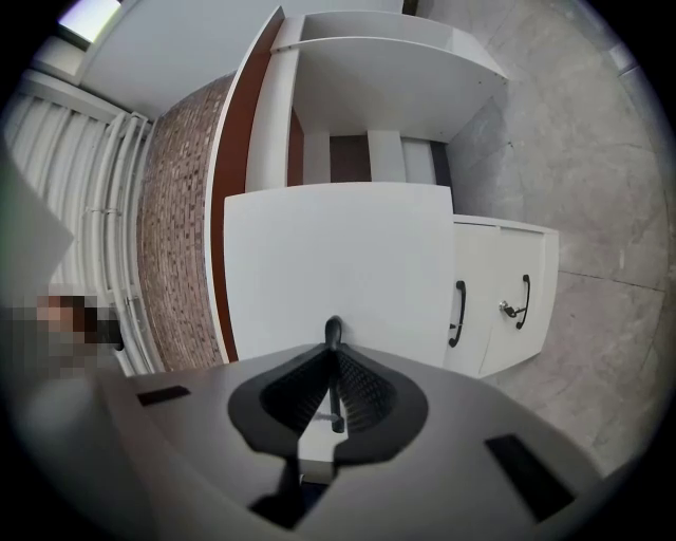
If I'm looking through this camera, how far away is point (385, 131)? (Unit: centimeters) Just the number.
58.4
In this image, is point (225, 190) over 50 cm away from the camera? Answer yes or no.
No.
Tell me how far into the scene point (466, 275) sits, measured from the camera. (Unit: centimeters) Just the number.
22.0
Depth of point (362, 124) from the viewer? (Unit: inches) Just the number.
21.9
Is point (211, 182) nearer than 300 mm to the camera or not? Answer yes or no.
Yes.
